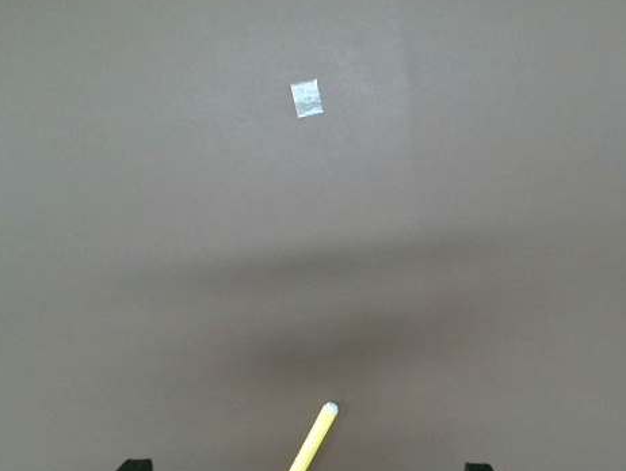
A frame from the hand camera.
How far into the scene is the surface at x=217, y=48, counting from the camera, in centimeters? 47.9
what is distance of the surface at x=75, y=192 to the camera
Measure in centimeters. 50.3
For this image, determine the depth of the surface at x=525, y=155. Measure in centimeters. 48.2
